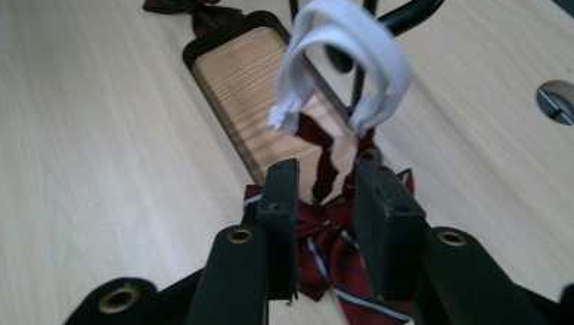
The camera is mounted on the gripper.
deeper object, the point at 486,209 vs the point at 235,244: The point at 486,209
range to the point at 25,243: 10.8in
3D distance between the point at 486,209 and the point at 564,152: 3.7in
